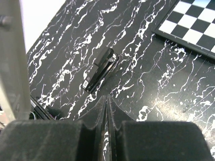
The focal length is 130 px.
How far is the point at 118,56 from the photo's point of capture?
0.421 metres

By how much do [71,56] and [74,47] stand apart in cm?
4.0

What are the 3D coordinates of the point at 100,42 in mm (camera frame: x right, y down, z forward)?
(-26, -138, 460)

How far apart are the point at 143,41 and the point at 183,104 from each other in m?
0.216

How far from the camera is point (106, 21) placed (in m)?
0.476

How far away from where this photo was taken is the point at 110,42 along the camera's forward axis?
446mm

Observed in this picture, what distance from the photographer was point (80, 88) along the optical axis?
1.425 feet

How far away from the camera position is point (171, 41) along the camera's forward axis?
38.0cm

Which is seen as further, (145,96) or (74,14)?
(74,14)

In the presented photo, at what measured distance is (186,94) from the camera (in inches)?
13.02

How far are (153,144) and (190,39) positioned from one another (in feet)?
1.307

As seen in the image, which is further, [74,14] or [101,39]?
[74,14]

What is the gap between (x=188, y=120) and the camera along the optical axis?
1.030ft

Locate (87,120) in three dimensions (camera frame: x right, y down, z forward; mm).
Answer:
(-13, 24, 82)

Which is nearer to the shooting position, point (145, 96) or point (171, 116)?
point (171, 116)

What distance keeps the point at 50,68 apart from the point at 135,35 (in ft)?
1.091

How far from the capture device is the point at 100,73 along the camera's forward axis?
1.331ft

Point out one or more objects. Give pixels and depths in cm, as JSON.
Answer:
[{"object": "stapler", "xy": [101, 70], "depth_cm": 39.5}]
